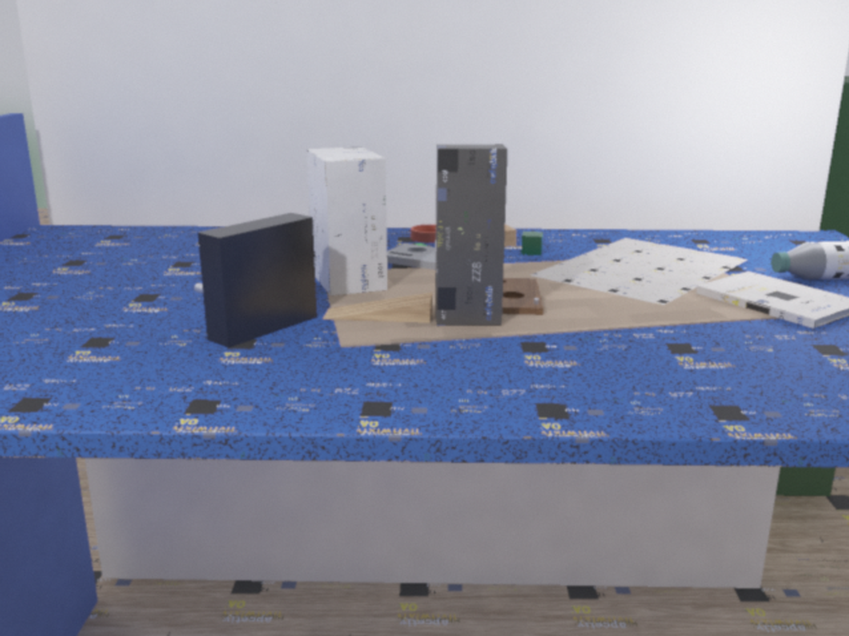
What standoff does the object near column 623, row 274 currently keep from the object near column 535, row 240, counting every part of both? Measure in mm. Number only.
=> 51
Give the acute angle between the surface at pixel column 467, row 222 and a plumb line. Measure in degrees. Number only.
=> 0
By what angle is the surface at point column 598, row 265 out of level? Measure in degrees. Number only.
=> 0
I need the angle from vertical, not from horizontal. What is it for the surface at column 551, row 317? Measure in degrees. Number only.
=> 90
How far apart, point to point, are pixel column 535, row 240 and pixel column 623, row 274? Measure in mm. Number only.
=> 165
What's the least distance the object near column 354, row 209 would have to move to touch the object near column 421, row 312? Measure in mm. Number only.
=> 51
